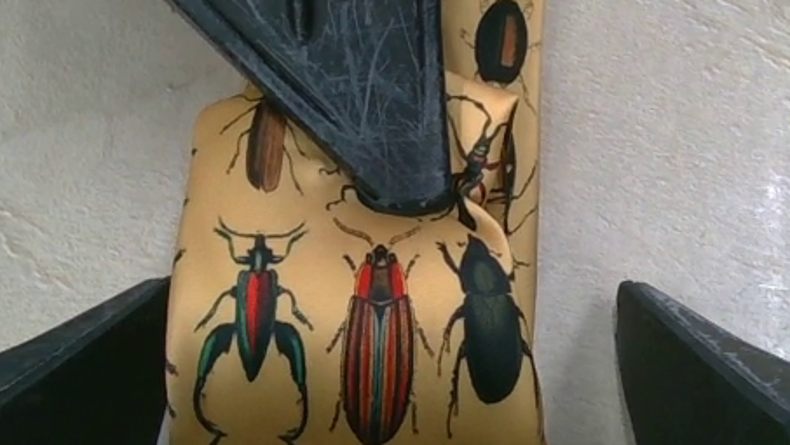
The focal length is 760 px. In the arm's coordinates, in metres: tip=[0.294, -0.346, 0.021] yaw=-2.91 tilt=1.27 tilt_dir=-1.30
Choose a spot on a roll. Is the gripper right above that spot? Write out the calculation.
Roll: at (356, 348)
Where the gripper would land: (396, 299)
Error right in the image ≈ -0.001 m
Error up in the image ≈ -0.016 m
Image right, in the arm's axes = (cos(yaw), sin(yaw)) = (cos(-2.91), sin(-2.91)) = (-0.973, -0.230)
Image up, in the arm's axes = (-sin(yaw), cos(yaw)) = (0.230, -0.973)
Move = error right × image right + error up × image up = -0.001 × (-0.973, -0.230) + (-0.016) × (0.230, -0.973) = (-0.003, 0.016) m
Goal = tip + move = (0.294, -0.346) + (-0.003, 0.016) = (0.291, -0.330) m
Length of the move = √((-0.003)² + 0.016²) = 0.016 m
Lined up (within 0.02 m)? 0.016 < 0.02, so yes
